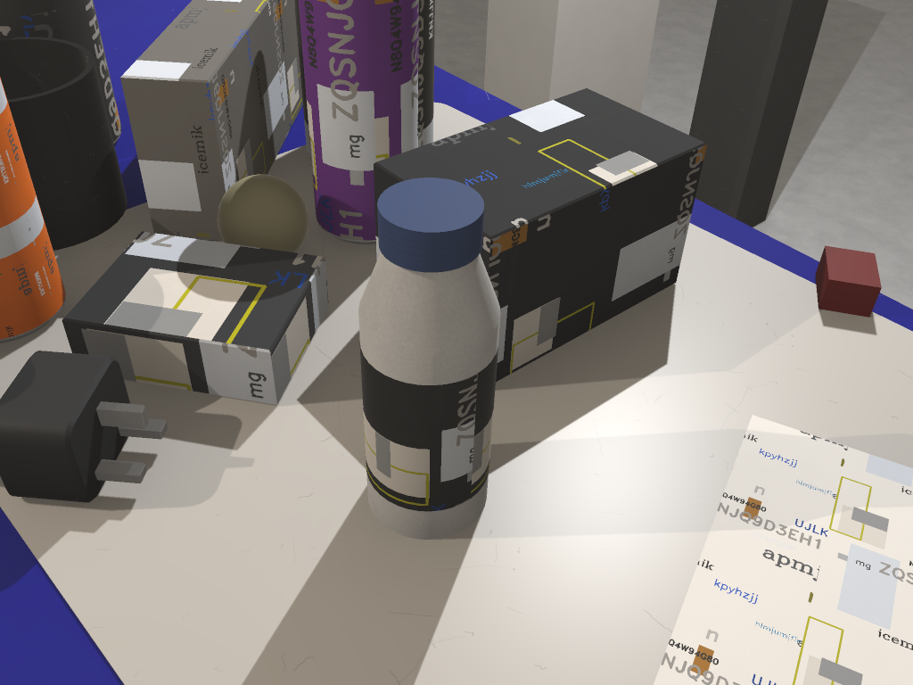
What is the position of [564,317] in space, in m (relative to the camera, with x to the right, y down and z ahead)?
(0.046, -0.011, 0.383)

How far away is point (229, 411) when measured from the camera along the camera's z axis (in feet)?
1.170

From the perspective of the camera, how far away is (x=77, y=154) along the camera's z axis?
424 mm

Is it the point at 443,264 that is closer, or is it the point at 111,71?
the point at 443,264

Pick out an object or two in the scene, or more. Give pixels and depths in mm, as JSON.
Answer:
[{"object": "bottle", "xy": [429, 360], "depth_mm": 259}, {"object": "block", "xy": [847, 281], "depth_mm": 410}]

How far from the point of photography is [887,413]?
0.367 m

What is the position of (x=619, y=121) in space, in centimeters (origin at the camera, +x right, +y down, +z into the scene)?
(7.3, -9.9, 40.0)

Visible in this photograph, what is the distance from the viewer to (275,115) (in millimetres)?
511

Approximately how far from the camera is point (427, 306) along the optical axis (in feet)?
0.829

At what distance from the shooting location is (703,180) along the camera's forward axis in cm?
211.1

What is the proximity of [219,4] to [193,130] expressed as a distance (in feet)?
0.330

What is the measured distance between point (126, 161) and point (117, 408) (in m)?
0.249

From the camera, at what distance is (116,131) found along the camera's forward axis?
1.719 feet

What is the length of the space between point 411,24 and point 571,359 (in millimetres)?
163

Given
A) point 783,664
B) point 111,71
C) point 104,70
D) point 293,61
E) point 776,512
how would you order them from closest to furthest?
point 783,664 → point 776,512 → point 104,70 → point 293,61 → point 111,71

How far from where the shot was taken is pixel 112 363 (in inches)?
12.74

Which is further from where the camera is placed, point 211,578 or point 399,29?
point 399,29

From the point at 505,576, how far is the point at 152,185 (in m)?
0.262
